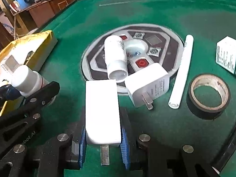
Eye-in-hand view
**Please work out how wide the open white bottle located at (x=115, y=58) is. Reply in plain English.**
About 3.3 cm, judging by the image.

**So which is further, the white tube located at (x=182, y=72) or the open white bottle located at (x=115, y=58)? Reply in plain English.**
The open white bottle, it's more distant.

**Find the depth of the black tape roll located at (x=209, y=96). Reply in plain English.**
Estimated at 14.8 cm.

